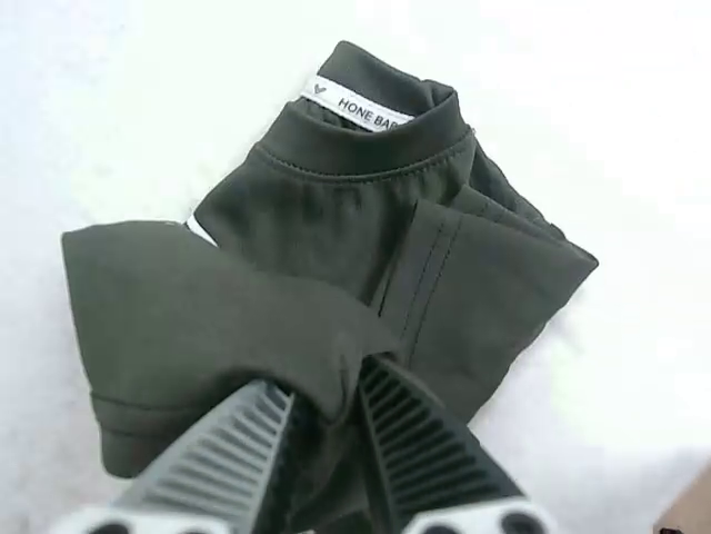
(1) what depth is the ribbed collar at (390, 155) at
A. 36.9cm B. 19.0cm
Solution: B
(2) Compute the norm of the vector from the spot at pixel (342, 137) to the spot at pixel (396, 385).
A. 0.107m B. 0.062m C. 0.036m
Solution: A
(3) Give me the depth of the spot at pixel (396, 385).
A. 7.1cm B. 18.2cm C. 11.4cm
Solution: C
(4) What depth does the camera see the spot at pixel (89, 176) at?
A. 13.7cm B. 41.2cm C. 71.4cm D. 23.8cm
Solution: D
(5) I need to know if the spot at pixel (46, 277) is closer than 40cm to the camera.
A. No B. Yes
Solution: B
